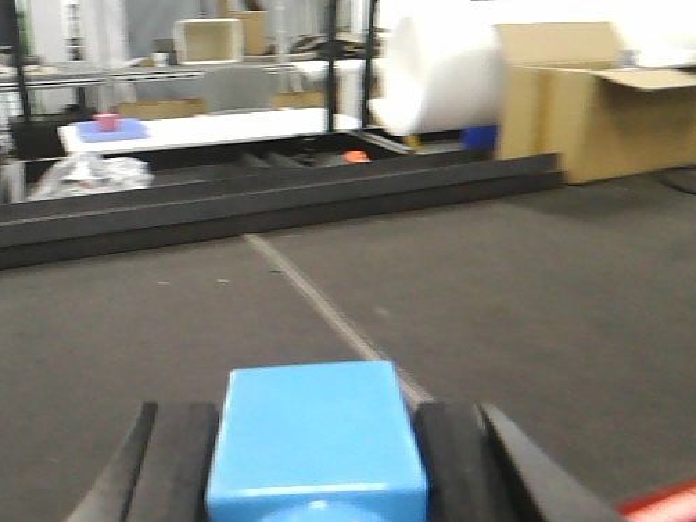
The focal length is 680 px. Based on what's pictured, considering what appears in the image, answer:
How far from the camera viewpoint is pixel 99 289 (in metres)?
1.117

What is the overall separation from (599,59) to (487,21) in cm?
27.1

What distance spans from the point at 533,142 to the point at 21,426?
4.095 ft

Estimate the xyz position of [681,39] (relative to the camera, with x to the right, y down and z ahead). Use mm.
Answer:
(834, -556, 1944)

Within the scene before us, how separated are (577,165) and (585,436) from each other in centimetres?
94.9

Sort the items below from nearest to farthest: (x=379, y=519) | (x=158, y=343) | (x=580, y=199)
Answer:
(x=379, y=519) < (x=158, y=343) < (x=580, y=199)

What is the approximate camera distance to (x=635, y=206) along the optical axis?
1481 millimetres

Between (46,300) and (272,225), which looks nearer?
(46,300)

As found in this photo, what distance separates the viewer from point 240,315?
102.2 cm

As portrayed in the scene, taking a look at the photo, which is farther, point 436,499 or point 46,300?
point 46,300

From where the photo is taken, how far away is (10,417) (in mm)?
773

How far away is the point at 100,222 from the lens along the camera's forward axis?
123.3 cm

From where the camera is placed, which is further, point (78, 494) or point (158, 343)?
point (158, 343)

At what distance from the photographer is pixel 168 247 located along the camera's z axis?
1.303m

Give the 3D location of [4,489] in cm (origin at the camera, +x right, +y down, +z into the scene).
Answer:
(-30.8, 20.5, 65.9)

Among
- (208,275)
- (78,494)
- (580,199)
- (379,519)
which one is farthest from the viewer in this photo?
(580,199)

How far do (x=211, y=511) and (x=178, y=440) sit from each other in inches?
0.61

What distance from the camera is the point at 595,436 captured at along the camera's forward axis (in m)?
0.755

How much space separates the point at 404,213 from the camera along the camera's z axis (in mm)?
1477

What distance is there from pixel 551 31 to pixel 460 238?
0.683 m

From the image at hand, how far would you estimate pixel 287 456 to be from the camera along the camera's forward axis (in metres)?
0.098

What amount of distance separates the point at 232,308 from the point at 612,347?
0.500 meters

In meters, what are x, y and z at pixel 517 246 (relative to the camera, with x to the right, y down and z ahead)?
(0.287, -0.025, 1.273)
